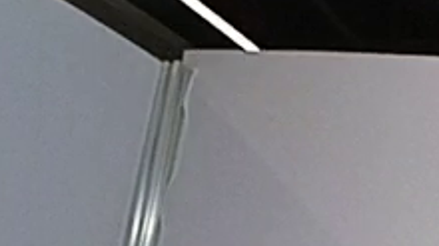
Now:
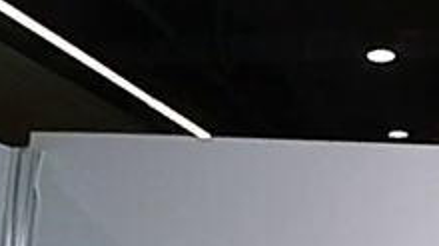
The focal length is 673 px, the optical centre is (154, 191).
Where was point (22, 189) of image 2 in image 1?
[170, 105]
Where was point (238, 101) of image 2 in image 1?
hidden
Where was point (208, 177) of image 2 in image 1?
[368, 97]
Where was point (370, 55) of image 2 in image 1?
out of view
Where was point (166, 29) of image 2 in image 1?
[339, 26]
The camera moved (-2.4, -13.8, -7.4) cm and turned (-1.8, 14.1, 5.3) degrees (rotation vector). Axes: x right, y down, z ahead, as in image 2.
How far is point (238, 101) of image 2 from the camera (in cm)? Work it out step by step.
Match in image 1: hidden, so can't triangulate
Depth by eye ≈ 409.0 cm
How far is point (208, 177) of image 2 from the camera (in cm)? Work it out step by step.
Match in image 1: (368, 97)
Lens distortion: too large to triangulate
Depth by eye ≈ 91.5 cm
